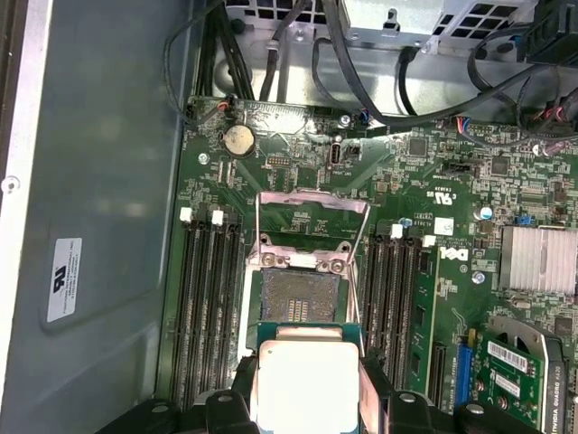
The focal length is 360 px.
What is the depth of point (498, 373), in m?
0.202
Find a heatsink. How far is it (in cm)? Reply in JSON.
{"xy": [537, 258], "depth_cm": 23.5}
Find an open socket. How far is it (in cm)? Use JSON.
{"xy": [298, 293], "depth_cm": 24.1}
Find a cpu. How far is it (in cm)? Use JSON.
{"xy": [307, 381], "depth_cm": 14.9}
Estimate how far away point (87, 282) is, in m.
0.150
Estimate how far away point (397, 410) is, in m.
0.102
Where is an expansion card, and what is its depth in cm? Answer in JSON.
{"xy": [528, 366], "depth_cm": 17.9}
